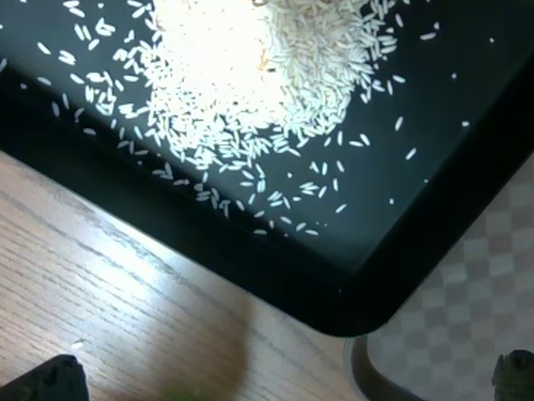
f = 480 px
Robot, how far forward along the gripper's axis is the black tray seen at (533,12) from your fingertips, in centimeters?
About 15.4 cm
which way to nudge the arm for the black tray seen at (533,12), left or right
Right
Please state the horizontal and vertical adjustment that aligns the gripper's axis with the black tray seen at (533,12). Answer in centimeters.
10.8 cm to the right / 6.0 cm up
